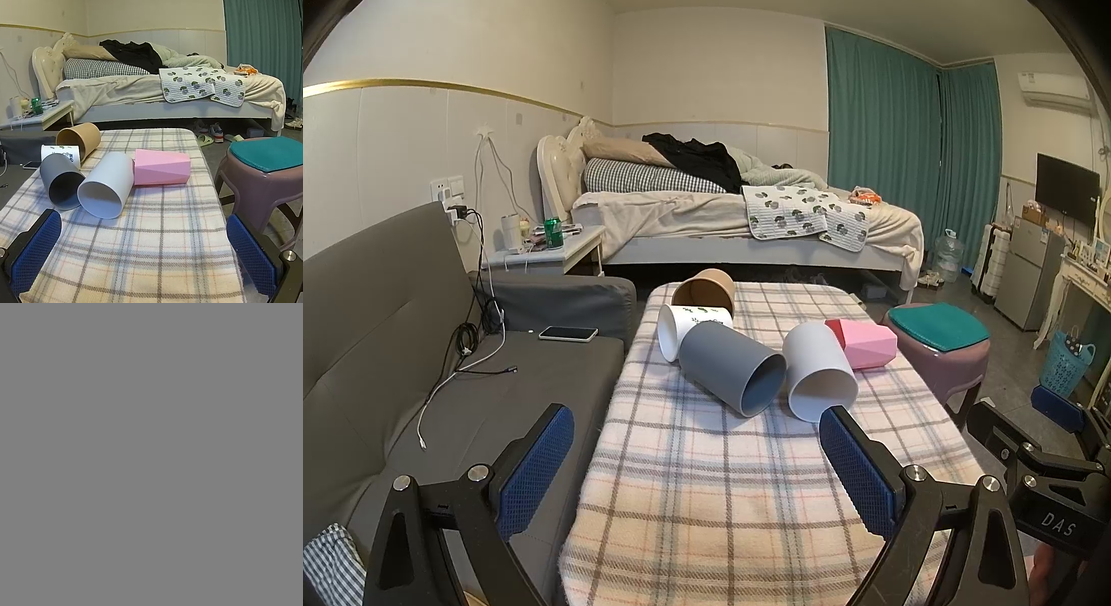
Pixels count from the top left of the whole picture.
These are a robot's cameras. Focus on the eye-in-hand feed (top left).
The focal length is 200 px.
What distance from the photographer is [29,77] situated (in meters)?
1.342

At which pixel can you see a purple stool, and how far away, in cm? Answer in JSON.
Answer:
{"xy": [270, 176], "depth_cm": 44.2}

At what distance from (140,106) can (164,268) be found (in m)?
1.378

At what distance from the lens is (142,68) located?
61.44 inches

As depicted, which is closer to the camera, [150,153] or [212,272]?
[212,272]

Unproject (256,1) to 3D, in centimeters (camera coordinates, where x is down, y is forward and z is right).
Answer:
(-245.5, 220.1, 176.0)

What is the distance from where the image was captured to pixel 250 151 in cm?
54.1

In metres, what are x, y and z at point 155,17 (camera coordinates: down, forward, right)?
(-1.998, 2.454, 0.084)

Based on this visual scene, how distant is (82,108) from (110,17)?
1.925m

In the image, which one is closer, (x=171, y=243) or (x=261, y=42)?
(x=171, y=243)

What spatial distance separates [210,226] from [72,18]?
2752 mm

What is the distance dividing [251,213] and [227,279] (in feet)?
1.174

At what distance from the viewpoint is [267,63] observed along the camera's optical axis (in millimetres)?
2663

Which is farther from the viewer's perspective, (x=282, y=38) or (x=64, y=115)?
(x=282, y=38)

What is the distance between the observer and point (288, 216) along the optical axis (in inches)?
27.75

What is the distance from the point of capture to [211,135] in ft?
5.601

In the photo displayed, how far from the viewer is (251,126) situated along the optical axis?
1852 mm

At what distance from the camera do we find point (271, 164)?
1.549ft
